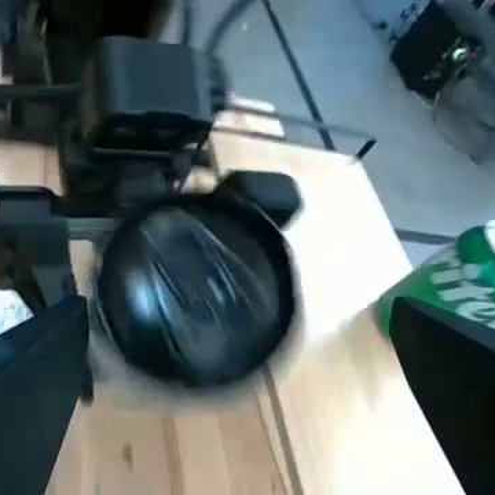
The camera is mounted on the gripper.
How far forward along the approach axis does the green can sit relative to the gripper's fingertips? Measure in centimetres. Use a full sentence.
Moving straight along its axis, the tool tip reaches the level of the green can after 18.0 centimeters.
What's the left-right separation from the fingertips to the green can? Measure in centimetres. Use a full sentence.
To line the gripper up with the green can, it needs to move 17.6 centimeters to the right.
